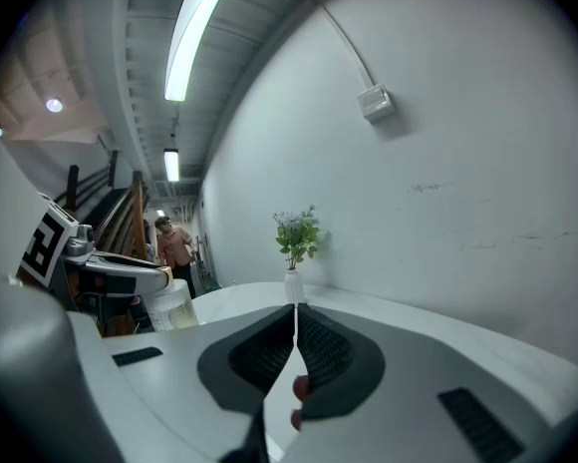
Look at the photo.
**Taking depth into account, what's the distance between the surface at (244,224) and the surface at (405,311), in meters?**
About 1.127 meters, straight-line.

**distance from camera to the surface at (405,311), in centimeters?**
It's 29.7 centimeters away.

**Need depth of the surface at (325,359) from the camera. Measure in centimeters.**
7.2 centimeters from the camera.

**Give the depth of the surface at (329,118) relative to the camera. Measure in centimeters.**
45.4 centimeters from the camera.

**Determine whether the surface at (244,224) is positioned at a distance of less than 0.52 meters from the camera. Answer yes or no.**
no

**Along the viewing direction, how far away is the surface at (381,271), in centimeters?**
39.0 centimeters from the camera.

